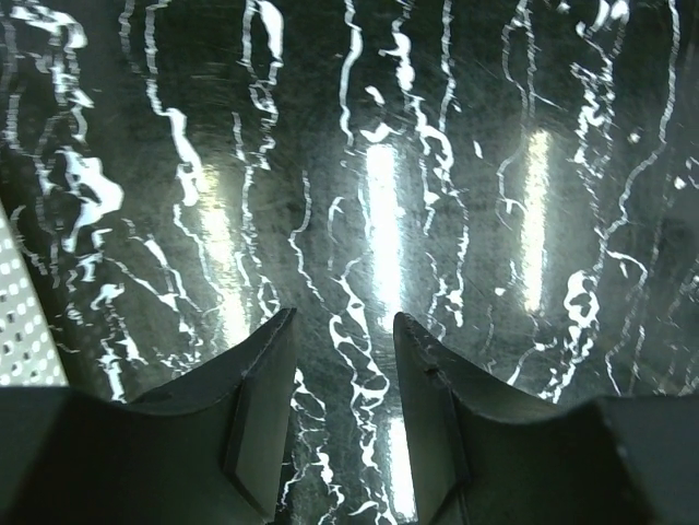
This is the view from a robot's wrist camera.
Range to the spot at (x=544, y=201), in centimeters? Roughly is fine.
~27 centimeters.
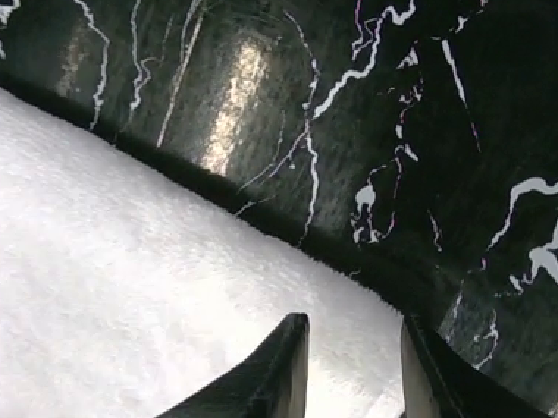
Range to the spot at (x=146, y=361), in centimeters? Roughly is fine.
~21 centimeters.
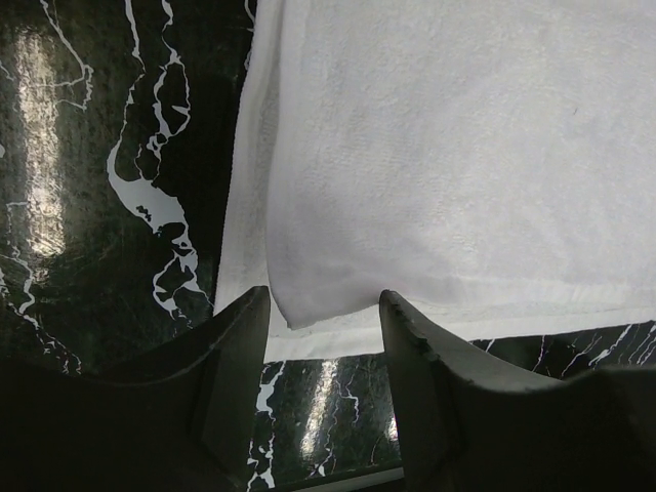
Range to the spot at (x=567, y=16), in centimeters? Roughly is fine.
~17 centimeters.
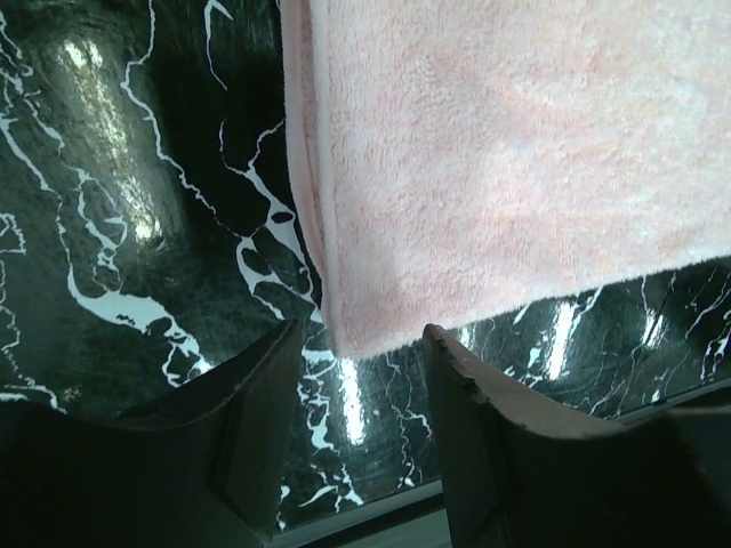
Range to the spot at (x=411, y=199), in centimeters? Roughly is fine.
~15 centimeters.
